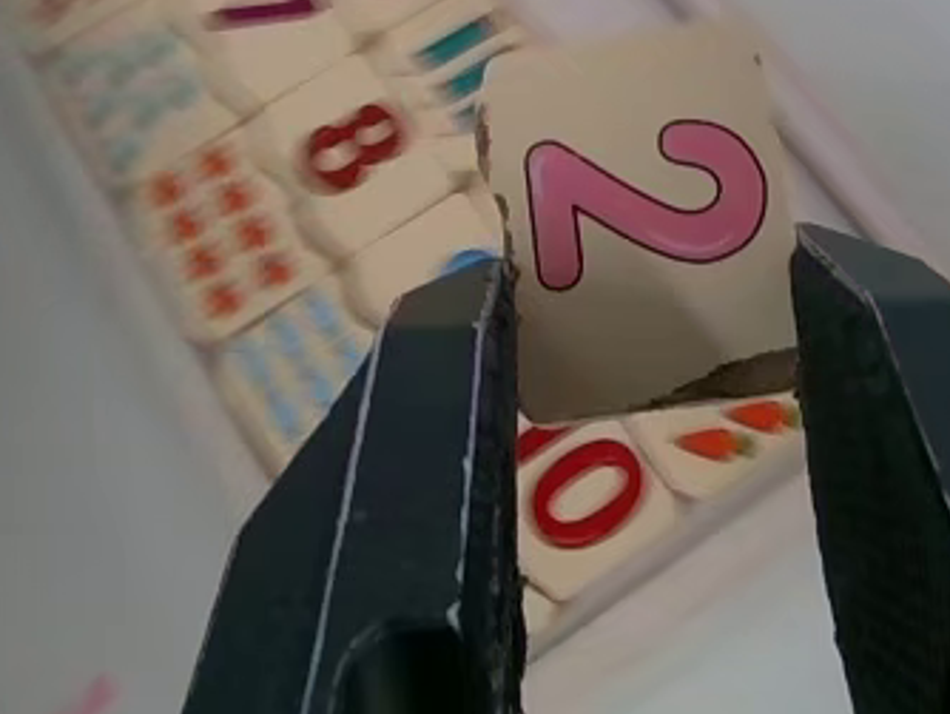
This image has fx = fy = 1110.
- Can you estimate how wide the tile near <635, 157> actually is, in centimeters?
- Roughly 2.5 centimeters
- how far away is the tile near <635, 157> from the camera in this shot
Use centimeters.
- Roughly 9.9 centimeters
